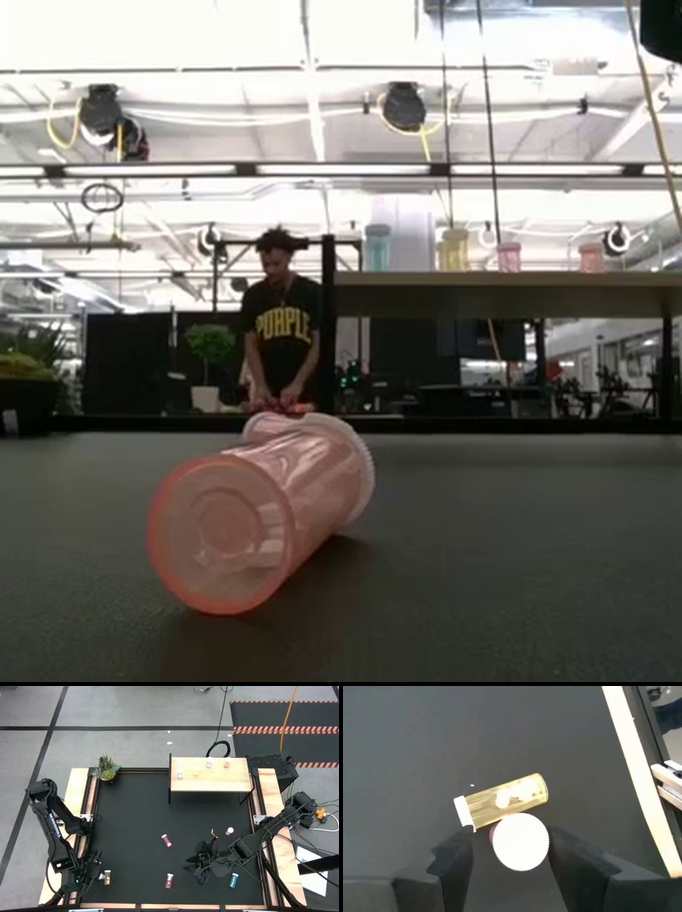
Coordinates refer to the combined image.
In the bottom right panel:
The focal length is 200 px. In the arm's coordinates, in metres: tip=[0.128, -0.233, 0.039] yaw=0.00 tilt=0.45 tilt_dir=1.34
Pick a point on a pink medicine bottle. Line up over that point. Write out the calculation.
Pink medicine bottle: at (520, 841)
Where the gripper would land: (507, 836)
Gap right in the image: about 0.002 m
Gap up in the image: about -0.001 m
Image right, in the arm's axes = (cos(yaw), sin(yaw)) = (cos(0.00), sin(0.00)) = (1.000, 0.000)
Image up, in the arm's axes = (-sin(yaw), cos(yaw)) = (0.000, 1.000)
Move = gap right * image right + gap up * image up = 0.002 * (1.000, 0.000) + (-0.001) * (0.000, 1.000) = (0.002, -0.001) m
Target = tip + move = (0.128, -0.233) + (0.002, -0.001) = (0.130, -0.234) m
Length of the move = sqrt(0.002^2 + (-0.001)^2) = 0.002 m
Lined up to begin with (within 0.02 m)? 0.002 < 0.02, so yes
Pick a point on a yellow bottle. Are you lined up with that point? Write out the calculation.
Yellow bottle: at (503, 802)
Where the gripper would land: (507, 836)
Gap right in the image: about 0.003 m
Gap up in the image: about 0.021 m
Image right, in the arm's axes = (cos(yaw), sin(yaw)) = (cos(0.00), sin(0.00)) = (1.000, 0.000)
Image up, in the arm's axes = (-sin(yaw), cos(yaw)) = (0.000, 1.000)
Move = gap right * image right + gap up * image up = 0.003 * (1.000, 0.000) + 0.021 * (0.000, 1.000) = (0.003, 0.021) m
Target = tip + move = (0.128, -0.233) + (0.003, 0.021) = (0.131, -0.212) m
Length of the move = sqrt(0.003^2 + 0.021^2) = 0.021 m
Lined up (within 0.02 m)? 0.021 >= 0.02, so no
